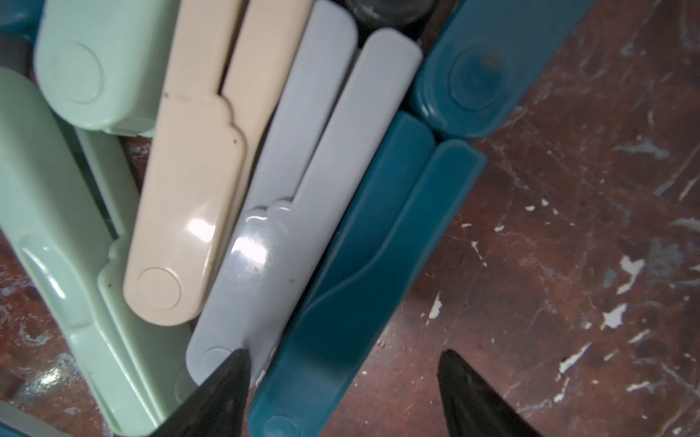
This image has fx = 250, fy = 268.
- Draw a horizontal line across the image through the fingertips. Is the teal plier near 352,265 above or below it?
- Above.
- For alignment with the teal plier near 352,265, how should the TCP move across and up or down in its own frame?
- Right: 0.003 meters, up: 0.035 meters.
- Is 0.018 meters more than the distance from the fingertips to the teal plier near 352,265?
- No.
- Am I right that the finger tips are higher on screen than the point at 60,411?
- Yes.
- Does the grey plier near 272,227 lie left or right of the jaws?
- Left.
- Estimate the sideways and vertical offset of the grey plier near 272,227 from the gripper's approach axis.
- Left: 0.025 meters, up: 0.047 meters.
